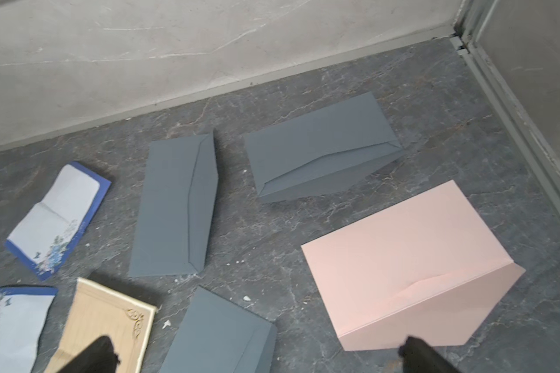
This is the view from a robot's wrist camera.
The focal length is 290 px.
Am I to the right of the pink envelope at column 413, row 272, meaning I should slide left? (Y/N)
N
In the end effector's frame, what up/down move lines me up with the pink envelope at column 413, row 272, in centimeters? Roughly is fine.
The up/down offset of the pink envelope at column 413, row 272 from the tool axis, in the tool frame, is 16 centimeters down.
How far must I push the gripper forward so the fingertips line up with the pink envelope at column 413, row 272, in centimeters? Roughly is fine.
The approach depth from the fingertips to the pink envelope at column 413, row 272 is about 21 centimeters.
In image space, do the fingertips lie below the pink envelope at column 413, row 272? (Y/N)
Y.
